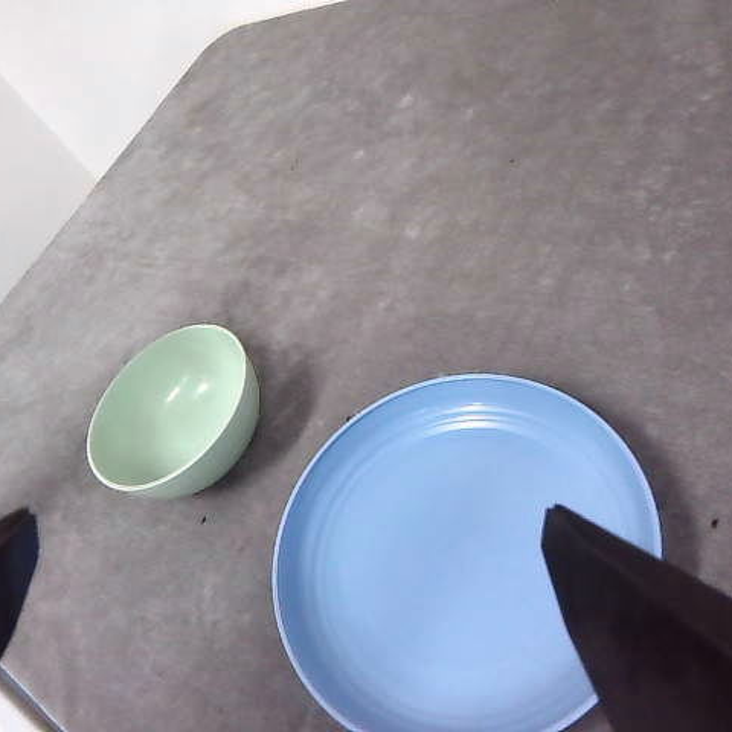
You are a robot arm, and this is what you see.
(1) If you push the green bowl at (174, 420) toward the centre of the photo, on which side of it are you, left or right?
Solution: Left
(2) If this photo were flipped left to right, which half would the part of the green bowl at (174, 420) appear in, right or left?
Solution: Right
